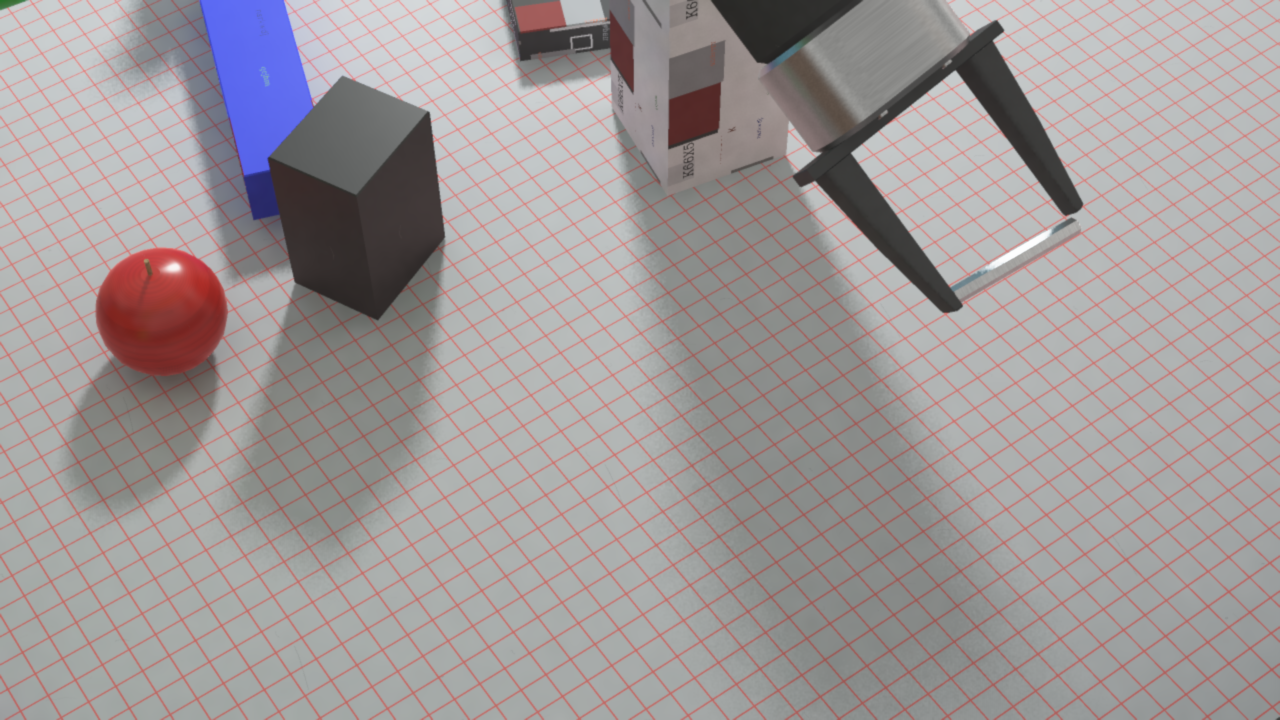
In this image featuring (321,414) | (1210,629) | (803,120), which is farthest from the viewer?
(321,414)

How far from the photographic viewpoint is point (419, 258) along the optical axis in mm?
1091

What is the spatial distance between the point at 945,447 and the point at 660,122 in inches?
9.16

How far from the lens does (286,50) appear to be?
3.764 feet

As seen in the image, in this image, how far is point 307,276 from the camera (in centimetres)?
108.0

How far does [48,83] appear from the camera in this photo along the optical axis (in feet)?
3.88

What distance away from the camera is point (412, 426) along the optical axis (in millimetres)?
1036

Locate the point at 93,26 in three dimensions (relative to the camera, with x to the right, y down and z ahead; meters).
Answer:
(-0.324, -0.198, 1.212)

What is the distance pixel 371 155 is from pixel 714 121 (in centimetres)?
19.4

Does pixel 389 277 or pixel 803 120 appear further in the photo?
pixel 389 277

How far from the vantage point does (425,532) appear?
1.00 m

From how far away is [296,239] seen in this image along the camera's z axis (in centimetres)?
105.7

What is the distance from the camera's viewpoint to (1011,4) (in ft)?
4.00

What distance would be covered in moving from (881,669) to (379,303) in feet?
1.07

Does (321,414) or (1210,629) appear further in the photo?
(321,414)

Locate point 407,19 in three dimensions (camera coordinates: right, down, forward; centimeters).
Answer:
(-13.8, -20.2, 121.4)

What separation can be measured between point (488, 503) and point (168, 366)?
0.580ft

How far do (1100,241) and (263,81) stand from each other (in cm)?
46.8

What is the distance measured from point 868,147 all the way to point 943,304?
0.34m

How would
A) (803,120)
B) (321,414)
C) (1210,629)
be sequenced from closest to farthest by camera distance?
(803,120) < (1210,629) < (321,414)

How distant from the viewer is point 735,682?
948 millimetres

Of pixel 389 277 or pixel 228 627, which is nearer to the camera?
pixel 228 627

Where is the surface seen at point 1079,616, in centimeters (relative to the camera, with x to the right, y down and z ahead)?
(20.8, 12.2, 96.8)
